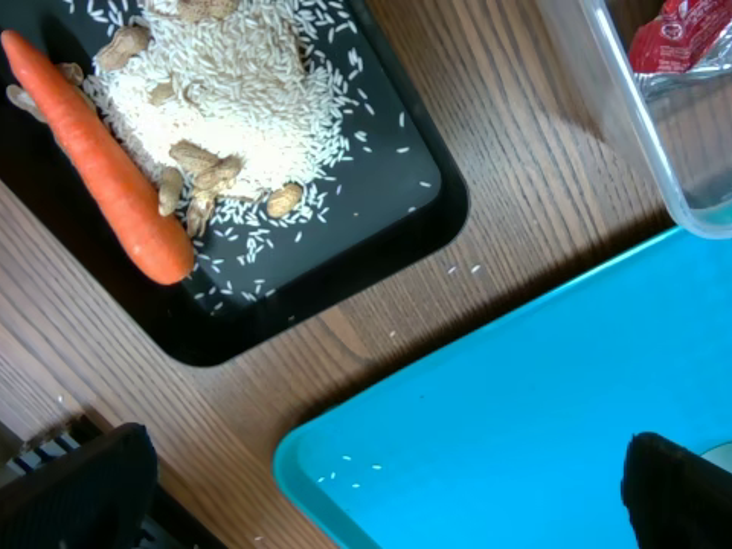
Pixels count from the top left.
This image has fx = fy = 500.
[request] Whether the carrot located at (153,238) is to the gripper's right.
1: Yes 2: No
[reply] 2
[request] Sideways adjustment for the teal tray located at (702,343)?
1: left by 198 mm 2: right by 198 mm
[reply] 2
[request] How far are the tips of the gripper jaws from the black tray located at (394,218)?
1: 94 mm 2: 194 mm 3: 46 mm
[reply] 2
[request] Looking down the gripper's axis, how far ahead of the tips is the teal tray located at (702,343)?
1: 332 mm 2: 190 mm 3: 579 mm 4: 1010 mm
[reply] 2
[request] how far till the fingertips are even with the carrot
1: 167 mm 2: 87 mm 3: 323 mm
[reply] 1
